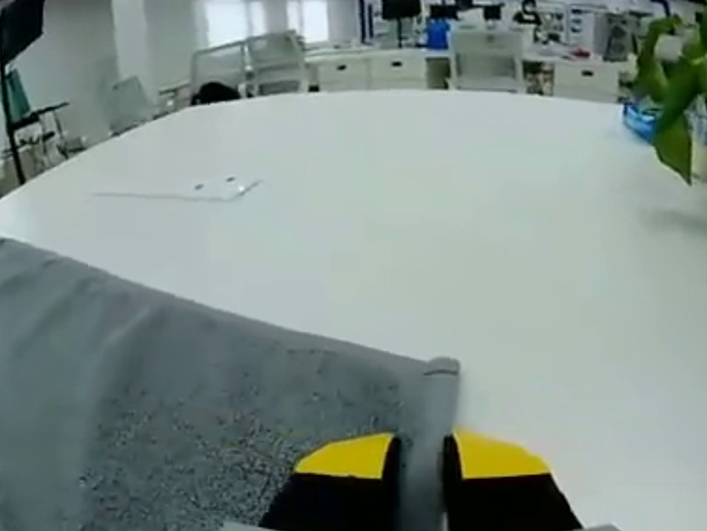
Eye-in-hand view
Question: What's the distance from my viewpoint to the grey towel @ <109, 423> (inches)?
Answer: 5.5 in

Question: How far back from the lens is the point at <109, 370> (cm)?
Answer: 16.7 cm

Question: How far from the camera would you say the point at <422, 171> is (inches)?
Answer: 13.4 in

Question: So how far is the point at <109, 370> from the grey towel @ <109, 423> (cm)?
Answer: 3.5 cm

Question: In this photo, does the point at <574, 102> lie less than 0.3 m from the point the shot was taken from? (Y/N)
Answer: N

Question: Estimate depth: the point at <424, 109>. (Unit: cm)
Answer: 58.7 cm

